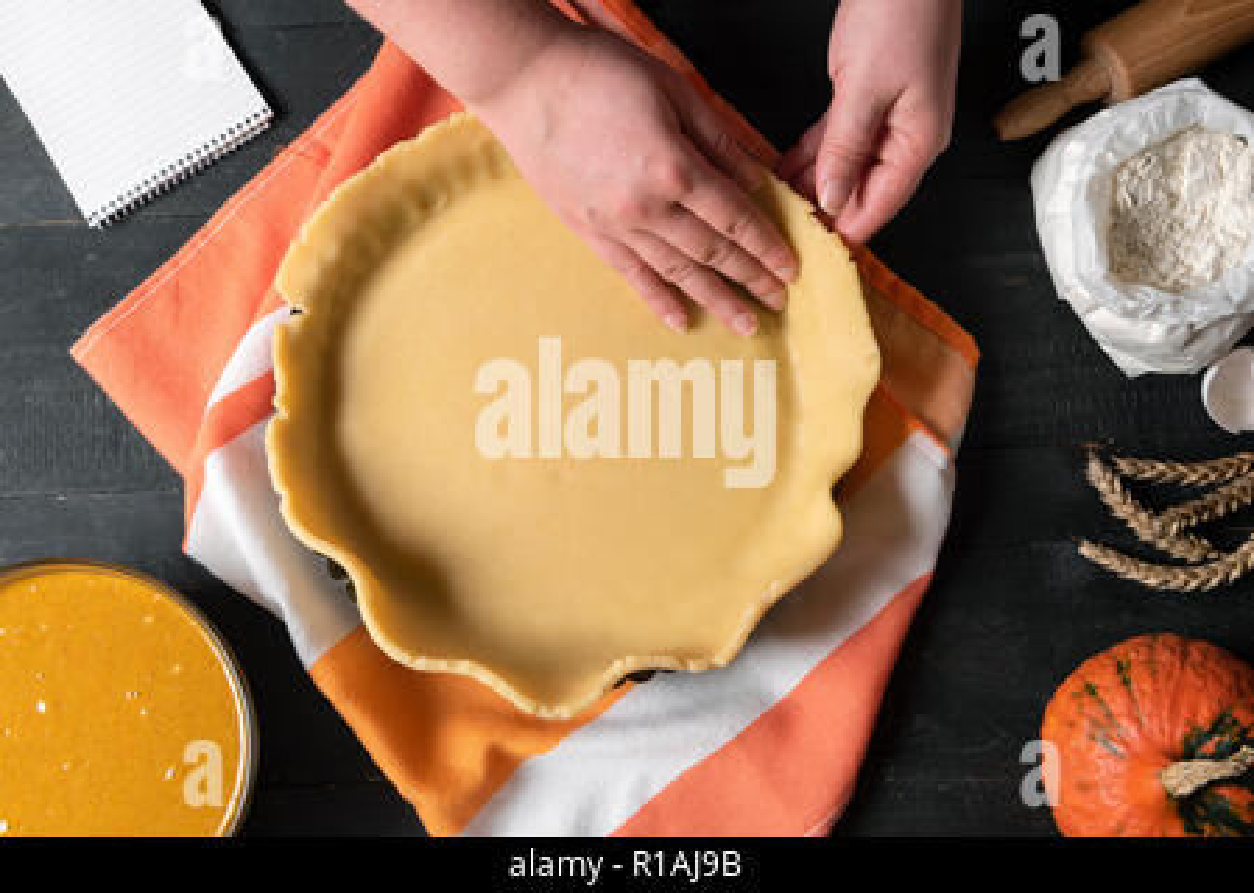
camera to the spot at pixel [82, 523] distance pls
Measure in inches. Approximately 33.0 in.
how far apart the rolling pin handle at [1054, 101] and the notebook spiral binding at [180, 168]
Measure in inches. Straight line: 17.3 in.
How far away does the spot at pixel [914, 297] sit from the point where this was shot? Measure in inches. The depth is 32.8 in.
At what distance from the camera does the notebook spiral binding appear? Measure in inches. 32.9 in or so.
